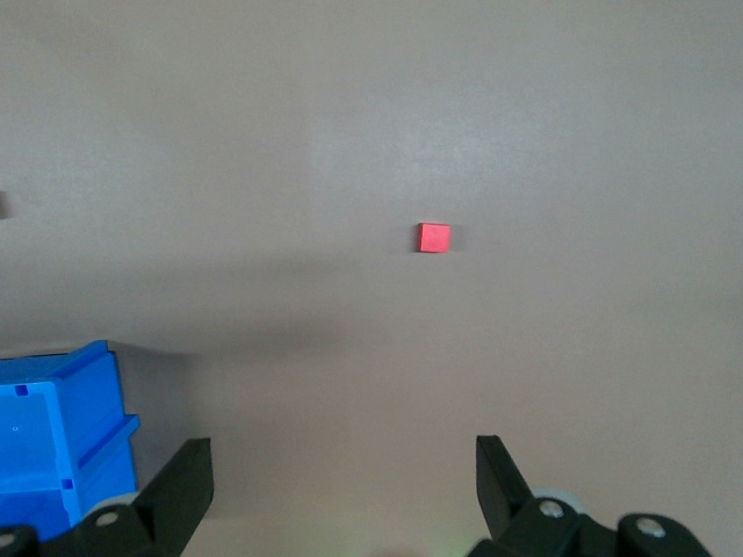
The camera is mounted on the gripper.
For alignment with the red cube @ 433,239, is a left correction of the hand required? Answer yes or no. No
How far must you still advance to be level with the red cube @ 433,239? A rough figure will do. 43 centimetres
